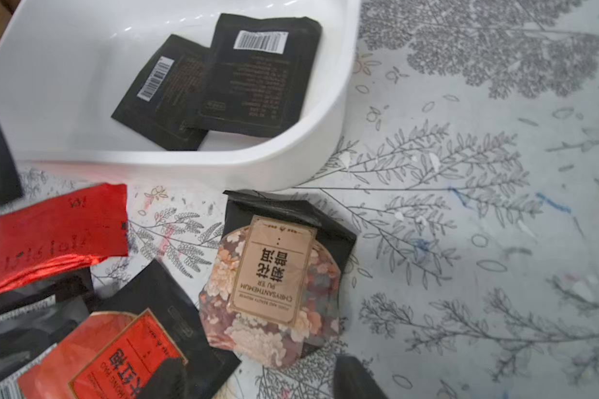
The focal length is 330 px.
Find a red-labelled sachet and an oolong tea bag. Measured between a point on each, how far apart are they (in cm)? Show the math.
Red-labelled sachet: pixel (62, 234), depth ≈ 20.3 cm
Oolong tea bag: pixel (268, 296), depth ≈ 16.6 cm
Offset across the image ≈ 13.0 cm
Depth offset = 20.3 - 16.6 = 3.7 cm
Straight-line distance = sqrt(offset across the image^2 + depth offset^2) = sqrt(13.0^2 + 3.7^2) = 13.5 cm
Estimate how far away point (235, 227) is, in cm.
19.2
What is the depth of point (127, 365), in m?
0.170
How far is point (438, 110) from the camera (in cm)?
18.0
